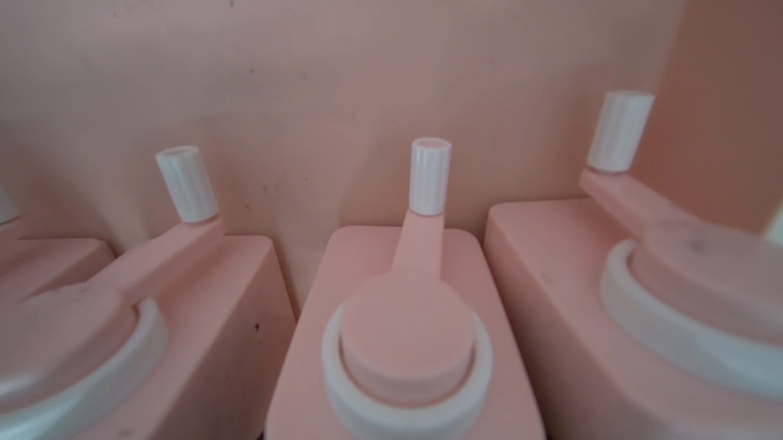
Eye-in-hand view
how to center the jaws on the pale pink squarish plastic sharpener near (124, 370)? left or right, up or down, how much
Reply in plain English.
Adjust 0.056 m to the left and 0.036 m up.
